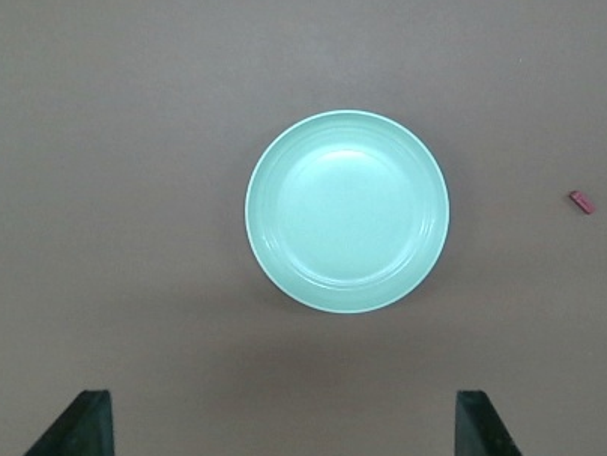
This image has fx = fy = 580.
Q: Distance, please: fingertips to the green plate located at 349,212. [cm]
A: 42.3
